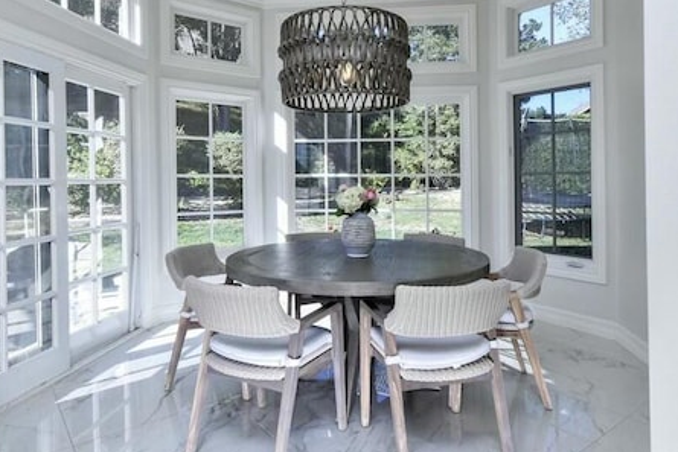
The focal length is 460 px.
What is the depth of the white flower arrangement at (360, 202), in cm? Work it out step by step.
Opposite edges: (335, 201), (379, 201)
Real size ≈ 24.7 cm
Apparent size = 379 - 335 = 44 px
Depth = focal length * real size / apparent size = 460 * 24.7 / 44 = 258.2 cm
